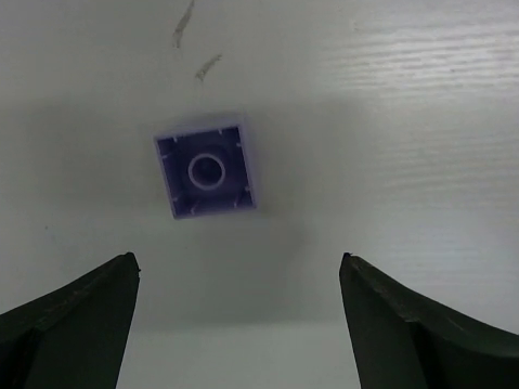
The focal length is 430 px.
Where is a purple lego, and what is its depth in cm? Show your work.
Pixel: (205, 161)
Edge pixels: (198, 129), (212, 213)
Size in pixels = √((212 − 198)² + (213 − 129)²) = 85 px
Actual size ≈ 3.0 cm
Depth = focal length × actual size ÷ size in pixels = 430 × 3.0 ÷ 85 = 15.2 cm
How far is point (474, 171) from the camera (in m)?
0.16
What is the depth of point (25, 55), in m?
0.16
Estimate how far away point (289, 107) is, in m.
0.16
